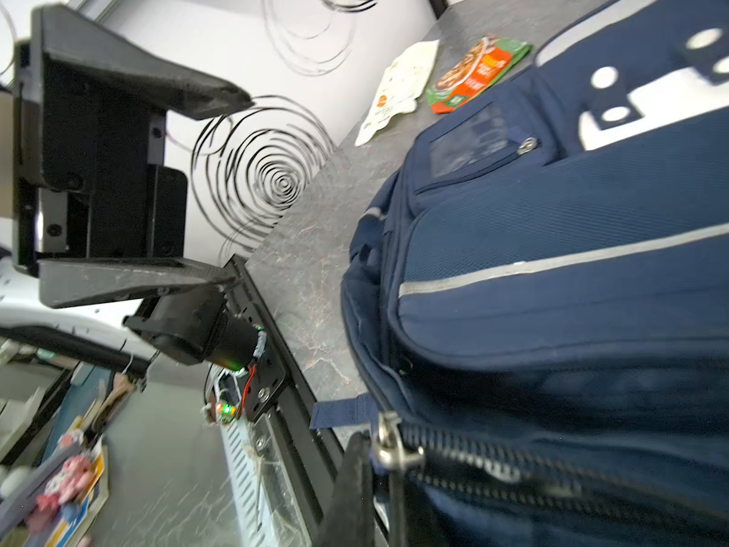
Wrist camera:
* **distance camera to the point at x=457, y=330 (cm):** 13.3
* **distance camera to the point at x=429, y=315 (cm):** 14.9
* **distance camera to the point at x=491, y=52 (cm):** 44.4
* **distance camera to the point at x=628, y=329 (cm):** 9.5
